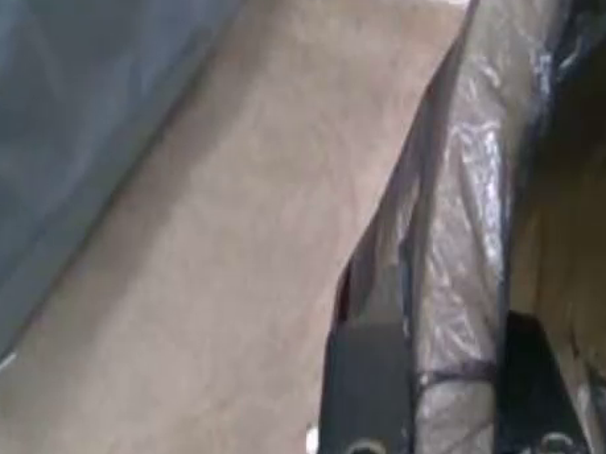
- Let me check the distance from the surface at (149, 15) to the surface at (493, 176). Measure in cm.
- 61.2 centimetres.
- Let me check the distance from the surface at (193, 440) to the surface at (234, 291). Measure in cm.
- 13.4 centimetres.
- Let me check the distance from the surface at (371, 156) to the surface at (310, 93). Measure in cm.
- 12.7 centimetres.
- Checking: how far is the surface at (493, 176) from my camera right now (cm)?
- 11.2 centimetres.
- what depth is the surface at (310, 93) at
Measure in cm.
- 87.4 centimetres.
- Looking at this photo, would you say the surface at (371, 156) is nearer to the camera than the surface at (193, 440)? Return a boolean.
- False
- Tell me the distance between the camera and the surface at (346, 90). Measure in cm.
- 87.6 centimetres.
